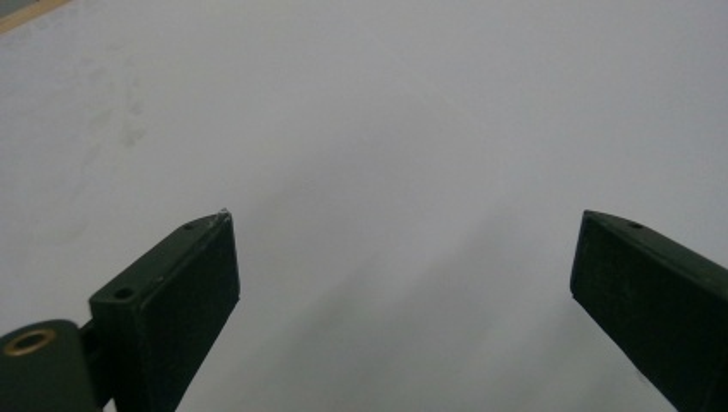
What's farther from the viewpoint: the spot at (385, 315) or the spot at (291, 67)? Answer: spot at (291, 67)
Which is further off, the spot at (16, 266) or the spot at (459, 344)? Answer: spot at (16, 266)
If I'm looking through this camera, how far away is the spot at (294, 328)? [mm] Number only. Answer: 130
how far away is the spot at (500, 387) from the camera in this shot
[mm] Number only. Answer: 112
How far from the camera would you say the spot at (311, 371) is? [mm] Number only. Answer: 122
